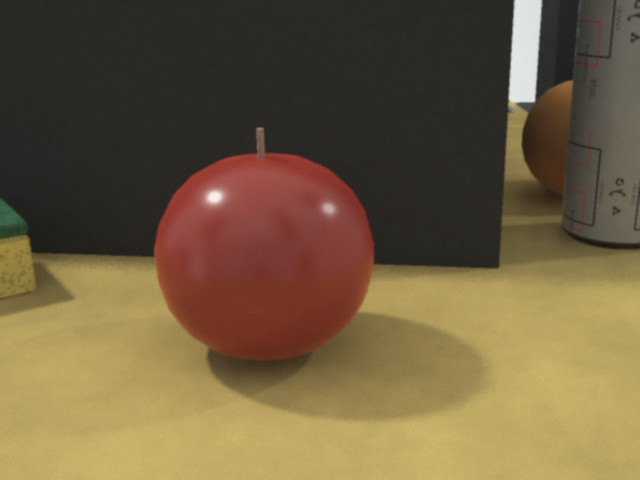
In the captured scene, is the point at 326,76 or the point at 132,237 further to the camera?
the point at 132,237

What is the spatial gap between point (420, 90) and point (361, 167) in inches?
1.74

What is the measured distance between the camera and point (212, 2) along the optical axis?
35.0 centimetres

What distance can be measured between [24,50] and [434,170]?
0.655ft

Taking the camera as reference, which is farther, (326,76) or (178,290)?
(326,76)

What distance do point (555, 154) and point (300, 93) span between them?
172 mm

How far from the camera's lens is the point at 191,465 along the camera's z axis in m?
0.227

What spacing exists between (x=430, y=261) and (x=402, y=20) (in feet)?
0.366

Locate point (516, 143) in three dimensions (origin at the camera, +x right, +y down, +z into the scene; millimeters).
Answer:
(158, -78, 636)

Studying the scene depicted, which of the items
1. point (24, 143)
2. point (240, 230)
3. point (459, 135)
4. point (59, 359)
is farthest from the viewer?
point (24, 143)

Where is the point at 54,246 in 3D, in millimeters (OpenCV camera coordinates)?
(-135, 3, 401)

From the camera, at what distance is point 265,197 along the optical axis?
9.98 inches

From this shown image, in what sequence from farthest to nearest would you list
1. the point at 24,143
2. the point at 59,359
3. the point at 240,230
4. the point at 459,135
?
the point at 24,143, the point at 459,135, the point at 59,359, the point at 240,230

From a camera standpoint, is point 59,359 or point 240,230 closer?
point 240,230

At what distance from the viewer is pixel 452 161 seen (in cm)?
35.8

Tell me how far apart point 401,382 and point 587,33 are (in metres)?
0.204

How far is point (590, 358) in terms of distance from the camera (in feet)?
0.932

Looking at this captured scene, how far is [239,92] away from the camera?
0.362m

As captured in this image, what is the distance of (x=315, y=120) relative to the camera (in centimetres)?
36.1

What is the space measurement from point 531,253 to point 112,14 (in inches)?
9.02

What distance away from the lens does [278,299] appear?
0.251 metres

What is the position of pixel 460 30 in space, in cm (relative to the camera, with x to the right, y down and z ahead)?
(6.0, -9.0, 33.9)

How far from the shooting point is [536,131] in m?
0.460
